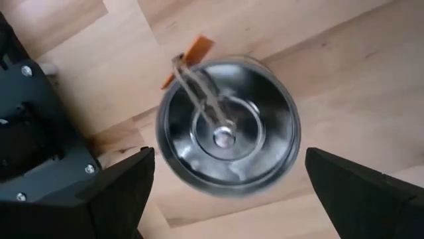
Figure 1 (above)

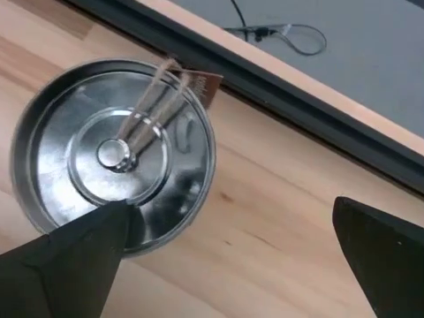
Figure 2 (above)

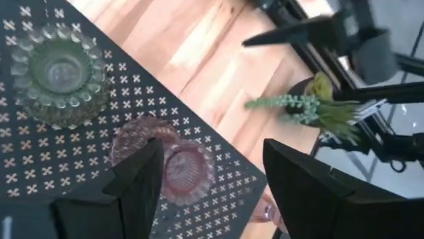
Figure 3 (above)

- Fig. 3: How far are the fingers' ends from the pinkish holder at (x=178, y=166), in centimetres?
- 4.4cm
